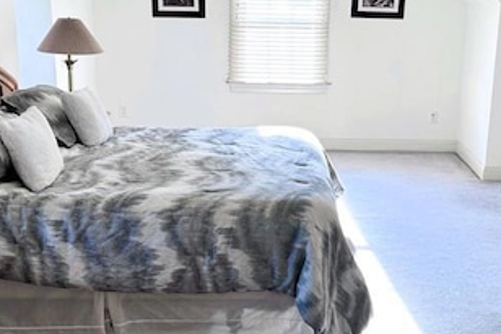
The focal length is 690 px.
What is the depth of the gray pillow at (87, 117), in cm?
388.5
